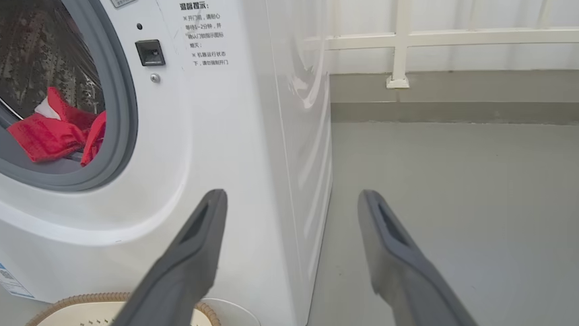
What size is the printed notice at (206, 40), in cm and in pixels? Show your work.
Real span ≈ 4.3 cm
Endpoints: (198, 1), (211, 65)
Span in the image = sqrt((211 - 198)^2 + (65 - 1)^2) = 65 px
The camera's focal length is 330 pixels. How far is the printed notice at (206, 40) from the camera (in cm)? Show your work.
Distance from the camera = focal length * real span / span in the image = 330 * 4.3 / 65 = 21.8 cm
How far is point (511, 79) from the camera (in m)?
0.862
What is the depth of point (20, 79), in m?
0.481
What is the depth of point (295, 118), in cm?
35.1
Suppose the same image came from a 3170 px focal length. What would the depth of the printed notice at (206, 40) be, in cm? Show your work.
Distance from the camera = focal length * real span / span in the image = 3170 * 4.3 / 65 = 209.7 cm
